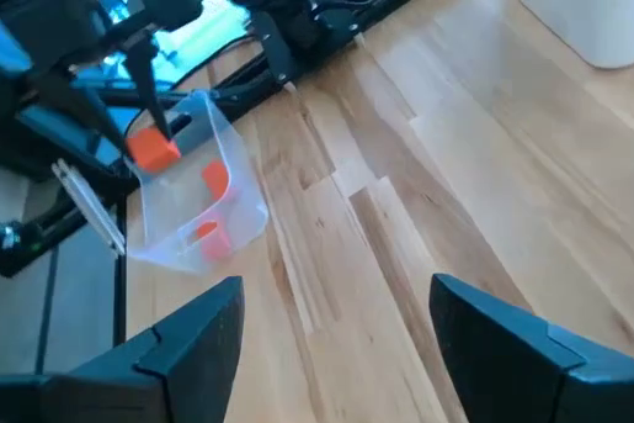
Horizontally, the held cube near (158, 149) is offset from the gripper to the left.
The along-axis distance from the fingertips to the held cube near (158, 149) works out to 247 mm.
